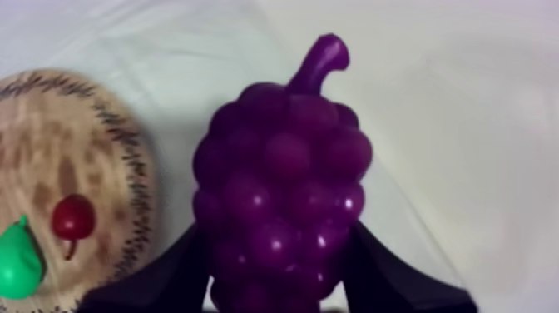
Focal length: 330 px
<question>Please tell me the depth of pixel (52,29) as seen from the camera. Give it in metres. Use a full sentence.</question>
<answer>Relative to the camera, pixel (52,29) sits at a depth of 0.309 m.</answer>
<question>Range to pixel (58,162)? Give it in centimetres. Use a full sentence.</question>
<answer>The z-distance from the camera to pixel (58,162) is 29.6 cm.</answer>
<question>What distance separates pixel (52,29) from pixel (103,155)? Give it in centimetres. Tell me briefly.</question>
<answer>Straight-line distance, pixel (52,29) to pixel (103,155): 18.8 cm.</answer>
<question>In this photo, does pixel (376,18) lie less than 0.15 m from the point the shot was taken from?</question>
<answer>no</answer>
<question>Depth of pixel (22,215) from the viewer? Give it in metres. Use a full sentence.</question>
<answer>Measured from the camera, pixel (22,215) is 0.266 m away.</answer>
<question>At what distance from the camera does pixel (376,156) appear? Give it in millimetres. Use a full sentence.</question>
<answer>Pixel (376,156) sits 468 mm from the camera.</answer>
